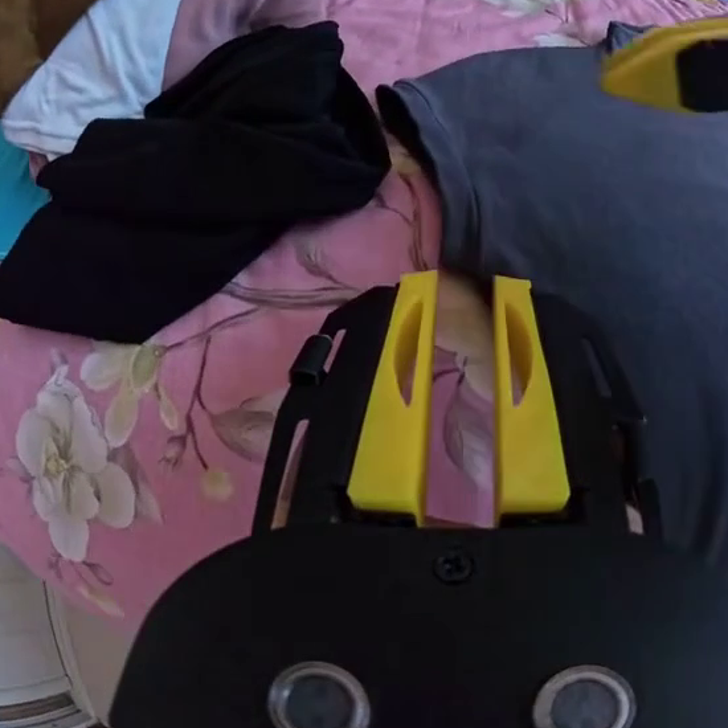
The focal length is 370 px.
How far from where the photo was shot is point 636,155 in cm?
18.4

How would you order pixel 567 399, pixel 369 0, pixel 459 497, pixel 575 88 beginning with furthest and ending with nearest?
pixel 369 0, pixel 575 88, pixel 459 497, pixel 567 399

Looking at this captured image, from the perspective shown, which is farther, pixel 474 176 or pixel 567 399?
pixel 474 176

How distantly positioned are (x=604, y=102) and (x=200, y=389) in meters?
0.347

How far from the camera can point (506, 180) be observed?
0.635 feet

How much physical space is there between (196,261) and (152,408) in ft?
0.276

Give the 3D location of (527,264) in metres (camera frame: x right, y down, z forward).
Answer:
(0.087, -0.052, 0.181)

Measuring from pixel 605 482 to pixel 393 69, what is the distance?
1.031ft

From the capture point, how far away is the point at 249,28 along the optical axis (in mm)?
246

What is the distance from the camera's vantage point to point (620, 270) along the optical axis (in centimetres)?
17.1

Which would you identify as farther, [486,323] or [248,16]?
[248,16]

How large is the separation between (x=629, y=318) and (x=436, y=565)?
178 mm

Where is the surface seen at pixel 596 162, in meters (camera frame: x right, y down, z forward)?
(0.151, -0.131, 0.187)

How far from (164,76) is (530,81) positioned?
300 mm

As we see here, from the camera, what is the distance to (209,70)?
20.6cm

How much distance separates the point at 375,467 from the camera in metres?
0.074

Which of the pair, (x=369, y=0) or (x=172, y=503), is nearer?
(x=172, y=503)

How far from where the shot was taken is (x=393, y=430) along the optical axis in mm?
79

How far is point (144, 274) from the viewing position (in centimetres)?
19.6

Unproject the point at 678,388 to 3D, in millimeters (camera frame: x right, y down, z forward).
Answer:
(159, 22, 148)

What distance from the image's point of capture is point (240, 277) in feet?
0.685

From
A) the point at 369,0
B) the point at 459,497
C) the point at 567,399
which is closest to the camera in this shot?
the point at 567,399

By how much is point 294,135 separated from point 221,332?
11.1 centimetres
